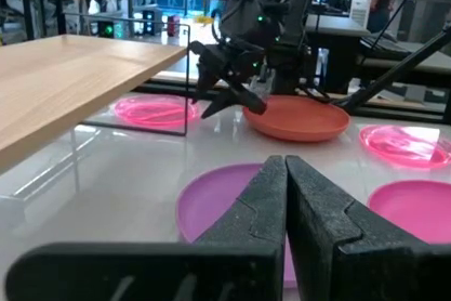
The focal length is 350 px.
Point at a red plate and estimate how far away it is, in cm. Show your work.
Pixel: (297, 119)
Edges: (246, 119), (349, 119)
Apparent span = 349 - 246 = 103 px
Actual span ≈ 19.2 cm
Distance from the camera = focal length × actual span / apparent span = 350 × 19.2 / 103 = 65.2 cm
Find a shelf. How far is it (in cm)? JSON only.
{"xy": [22, 89], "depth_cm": 28.8}
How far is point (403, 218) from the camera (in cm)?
40.5
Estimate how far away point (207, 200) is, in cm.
39.7
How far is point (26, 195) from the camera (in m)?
0.407
